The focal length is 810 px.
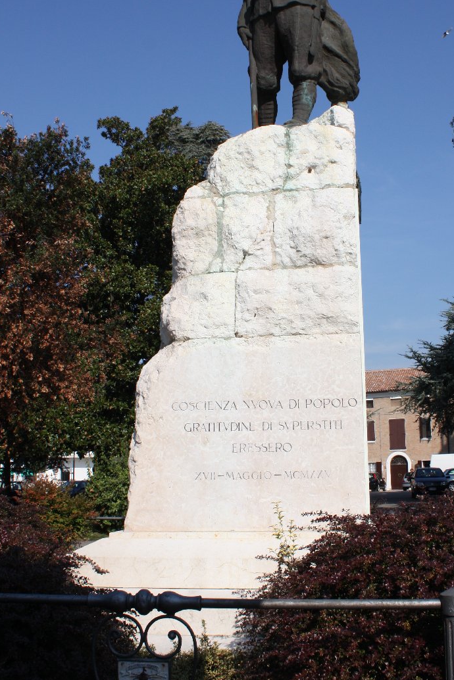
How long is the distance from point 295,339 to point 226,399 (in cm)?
66

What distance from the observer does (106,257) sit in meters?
22.2

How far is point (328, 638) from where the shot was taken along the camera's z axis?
3.53 m

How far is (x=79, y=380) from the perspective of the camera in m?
16.1

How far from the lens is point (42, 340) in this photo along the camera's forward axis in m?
15.3

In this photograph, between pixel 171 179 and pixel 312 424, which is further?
pixel 171 179

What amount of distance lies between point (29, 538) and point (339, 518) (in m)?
1.84

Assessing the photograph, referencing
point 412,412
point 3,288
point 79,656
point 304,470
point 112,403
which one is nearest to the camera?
point 79,656

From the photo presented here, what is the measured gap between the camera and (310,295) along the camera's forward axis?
596 centimetres

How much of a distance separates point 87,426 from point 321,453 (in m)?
14.4

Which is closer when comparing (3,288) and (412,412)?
(3,288)

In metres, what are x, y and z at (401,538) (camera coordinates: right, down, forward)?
(0.82, 0.94, 3.82)

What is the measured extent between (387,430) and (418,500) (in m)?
57.9

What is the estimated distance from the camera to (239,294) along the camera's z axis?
20.0 ft

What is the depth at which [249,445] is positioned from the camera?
579cm

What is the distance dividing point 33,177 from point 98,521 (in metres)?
6.97

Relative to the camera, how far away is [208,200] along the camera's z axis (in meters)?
6.42

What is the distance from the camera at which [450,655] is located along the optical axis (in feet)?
9.99

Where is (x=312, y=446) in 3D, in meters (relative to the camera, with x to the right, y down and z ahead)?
(0.60, 0.75, 5.71)

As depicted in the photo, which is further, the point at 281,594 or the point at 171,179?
the point at 171,179

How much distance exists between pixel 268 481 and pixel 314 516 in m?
0.46

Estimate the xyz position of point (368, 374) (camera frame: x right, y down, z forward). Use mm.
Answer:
(11640, 2858, 66140)

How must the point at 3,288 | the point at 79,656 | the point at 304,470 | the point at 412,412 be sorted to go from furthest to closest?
the point at 412,412, the point at 3,288, the point at 304,470, the point at 79,656
